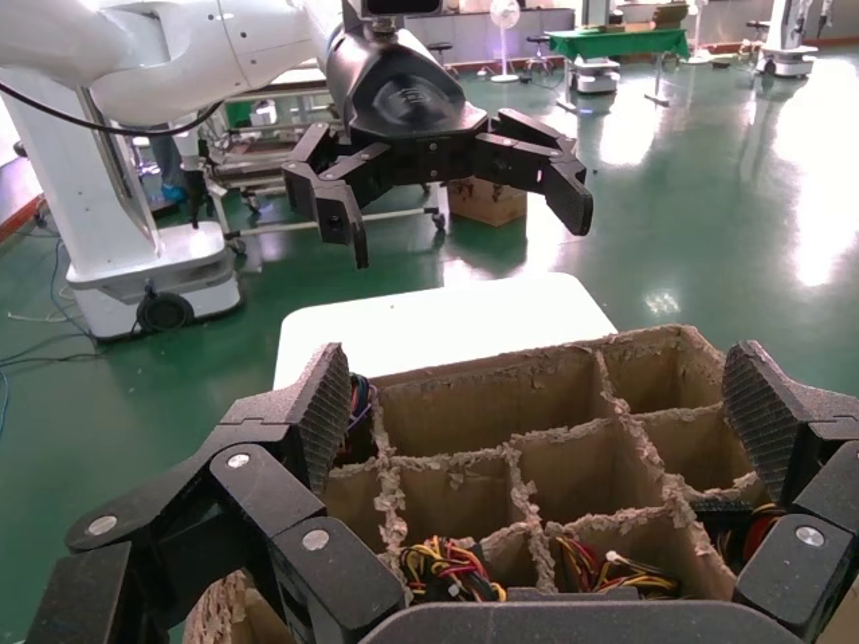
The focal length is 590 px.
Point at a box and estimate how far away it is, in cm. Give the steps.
Location: (485, 201)
Endpoints: (449, 193), (525, 212)
Size in pixels = √((525 - 449)² + (212 - 193)²) = 78 px
Physical size ≈ 46.3 cm
Distance from the camera = focal length × physical size / size in pixels = 590 × 46.3 / 78 = 350.2 cm
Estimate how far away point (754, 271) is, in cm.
279.6
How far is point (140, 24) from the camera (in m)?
0.500
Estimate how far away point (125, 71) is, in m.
0.499
